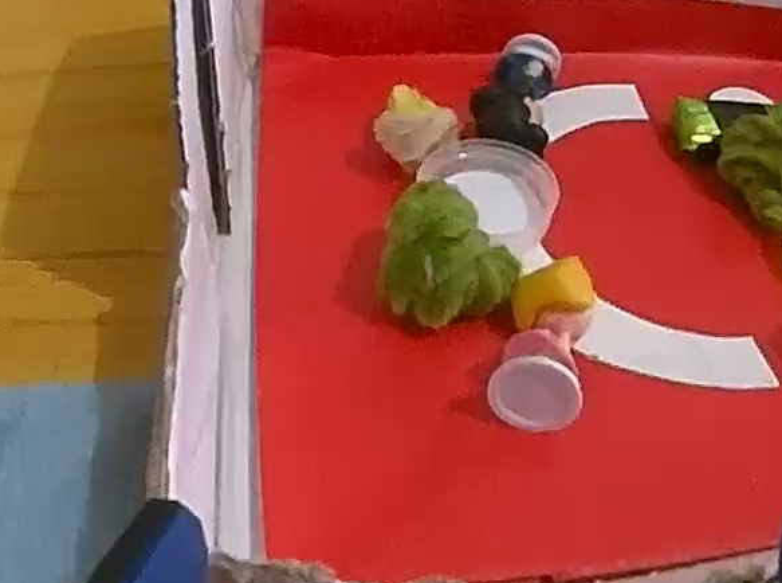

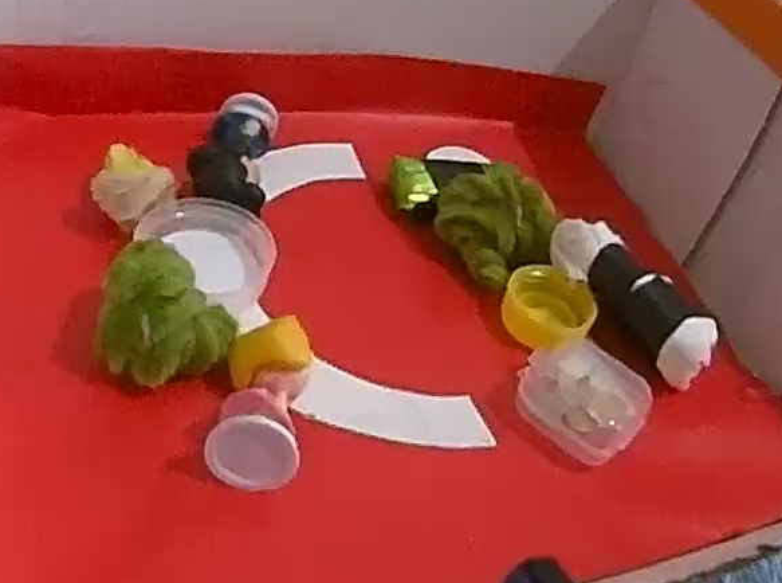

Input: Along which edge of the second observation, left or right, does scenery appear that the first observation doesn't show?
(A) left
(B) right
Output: B
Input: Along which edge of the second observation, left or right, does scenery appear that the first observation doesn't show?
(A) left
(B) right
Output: B
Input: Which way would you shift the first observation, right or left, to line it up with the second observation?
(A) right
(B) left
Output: B
